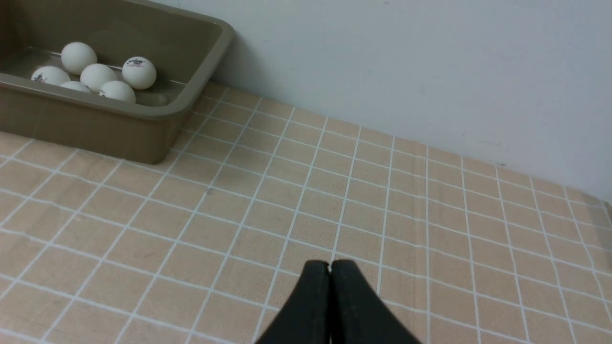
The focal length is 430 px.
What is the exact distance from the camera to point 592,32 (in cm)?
46.6

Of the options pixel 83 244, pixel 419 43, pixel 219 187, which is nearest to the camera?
pixel 83 244

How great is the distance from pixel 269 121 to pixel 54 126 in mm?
241

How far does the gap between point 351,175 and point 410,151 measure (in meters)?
0.110

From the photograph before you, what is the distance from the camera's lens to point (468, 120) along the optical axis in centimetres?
56.6

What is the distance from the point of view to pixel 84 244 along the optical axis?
0.374 meters

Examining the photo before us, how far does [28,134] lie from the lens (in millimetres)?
447

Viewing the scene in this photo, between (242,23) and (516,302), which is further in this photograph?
(242,23)

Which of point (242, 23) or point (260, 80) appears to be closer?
point (242, 23)

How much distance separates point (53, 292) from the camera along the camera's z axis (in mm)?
338

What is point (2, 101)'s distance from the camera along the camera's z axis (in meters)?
0.405

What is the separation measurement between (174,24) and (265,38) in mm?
113

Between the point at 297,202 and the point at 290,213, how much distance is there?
18 mm

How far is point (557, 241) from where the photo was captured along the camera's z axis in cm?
50.8

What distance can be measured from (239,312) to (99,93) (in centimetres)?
31.2

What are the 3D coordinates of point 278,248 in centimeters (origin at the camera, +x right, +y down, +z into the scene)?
(-3.5, 6.6, 41.5)

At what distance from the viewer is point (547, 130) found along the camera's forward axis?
1.808 feet

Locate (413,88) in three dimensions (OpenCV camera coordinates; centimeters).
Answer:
(12.5, -11.7, 55.4)

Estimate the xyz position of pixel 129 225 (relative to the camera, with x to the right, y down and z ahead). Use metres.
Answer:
(-0.170, 0.042, 0.399)

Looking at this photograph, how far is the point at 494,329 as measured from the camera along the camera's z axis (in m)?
0.399

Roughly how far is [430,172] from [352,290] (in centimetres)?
48.1

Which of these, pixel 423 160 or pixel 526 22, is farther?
pixel 423 160

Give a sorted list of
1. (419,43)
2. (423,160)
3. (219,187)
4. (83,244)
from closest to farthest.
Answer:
(83,244) < (219,187) < (419,43) < (423,160)
